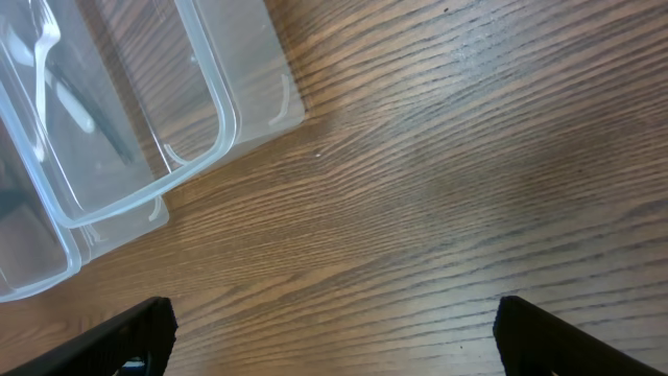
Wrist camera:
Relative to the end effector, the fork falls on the left.
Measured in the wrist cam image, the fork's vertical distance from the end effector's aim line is 8.9 cm up.
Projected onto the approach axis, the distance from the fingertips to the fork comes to 31.8 cm.
